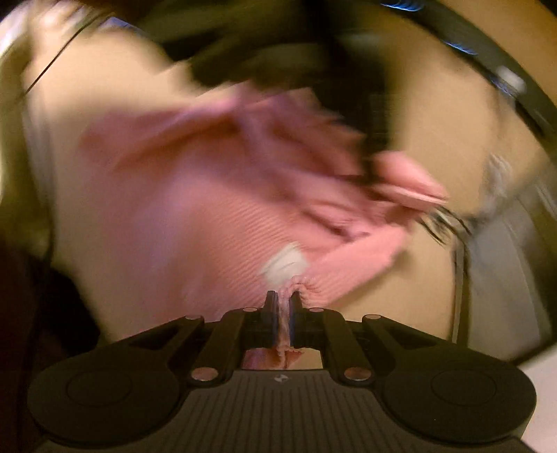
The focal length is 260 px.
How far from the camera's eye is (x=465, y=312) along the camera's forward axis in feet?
0.903

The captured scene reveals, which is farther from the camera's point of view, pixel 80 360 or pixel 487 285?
pixel 487 285

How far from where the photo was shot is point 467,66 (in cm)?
32.6

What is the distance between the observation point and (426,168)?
1.557 ft

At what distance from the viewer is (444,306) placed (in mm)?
304

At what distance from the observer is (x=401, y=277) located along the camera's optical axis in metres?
0.291

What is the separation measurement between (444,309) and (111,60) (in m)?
0.642

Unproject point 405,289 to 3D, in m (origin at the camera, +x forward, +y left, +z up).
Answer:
(0.282, -0.148, -0.064)

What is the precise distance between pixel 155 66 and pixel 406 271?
489 mm

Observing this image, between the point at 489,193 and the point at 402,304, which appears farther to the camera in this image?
the point at 489,193

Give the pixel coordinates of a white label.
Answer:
[284, 266]

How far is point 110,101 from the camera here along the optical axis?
0.233m

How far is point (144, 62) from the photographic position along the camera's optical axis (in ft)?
1.046

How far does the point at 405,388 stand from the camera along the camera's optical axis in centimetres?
5.0

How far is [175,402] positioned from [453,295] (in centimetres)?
41.3

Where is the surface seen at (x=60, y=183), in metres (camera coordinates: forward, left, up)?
(0.159, 0.188, 0.045)

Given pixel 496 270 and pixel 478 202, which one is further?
pixel 478 202

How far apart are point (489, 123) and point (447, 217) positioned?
0.731 feet
